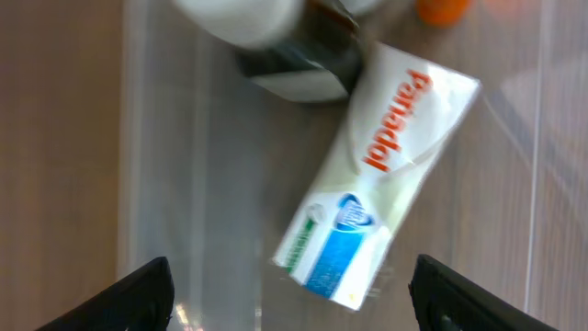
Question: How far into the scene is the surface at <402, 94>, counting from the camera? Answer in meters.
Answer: 0.133

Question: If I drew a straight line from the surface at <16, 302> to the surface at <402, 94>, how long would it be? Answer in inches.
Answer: 14.3

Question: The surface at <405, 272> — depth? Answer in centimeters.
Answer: 16.9

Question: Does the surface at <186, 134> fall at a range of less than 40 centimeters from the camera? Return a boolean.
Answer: true

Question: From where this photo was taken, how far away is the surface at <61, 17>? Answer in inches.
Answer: 9.5

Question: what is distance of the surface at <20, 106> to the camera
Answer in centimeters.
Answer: 25.9

